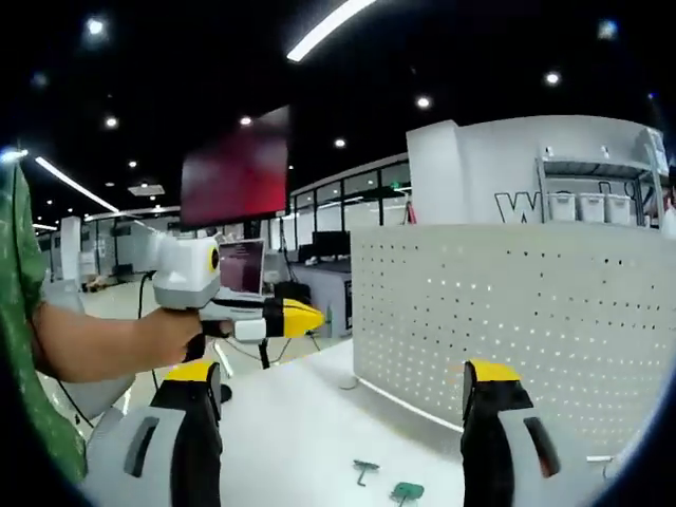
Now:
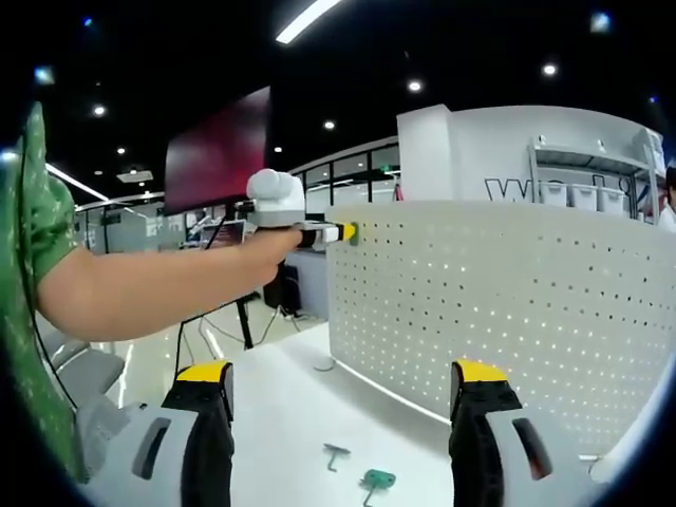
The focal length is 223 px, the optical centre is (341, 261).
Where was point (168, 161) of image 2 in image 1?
[184, 177]
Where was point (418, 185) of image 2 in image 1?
[430, 202]
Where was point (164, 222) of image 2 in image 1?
[174, 237]
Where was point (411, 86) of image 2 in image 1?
[419, 102]
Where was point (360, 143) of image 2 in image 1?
[371, 160]
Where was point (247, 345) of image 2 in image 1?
[264, 363]
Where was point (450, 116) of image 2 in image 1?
[458, 132]
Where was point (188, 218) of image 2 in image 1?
[199, 233]
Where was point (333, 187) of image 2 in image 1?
[344, 204]
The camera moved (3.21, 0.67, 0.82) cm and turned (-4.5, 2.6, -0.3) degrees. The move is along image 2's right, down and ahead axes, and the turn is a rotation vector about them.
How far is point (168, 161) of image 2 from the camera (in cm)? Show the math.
Match in image 1: (184, 177)
Lens distortion: too large to triangulate
Depth by eye ~ 68.9 cm
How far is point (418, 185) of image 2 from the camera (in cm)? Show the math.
Match in image 1: (430, 202)
Lens distortion: too large to triangulate
Depth by eye ~ 250.5 cm
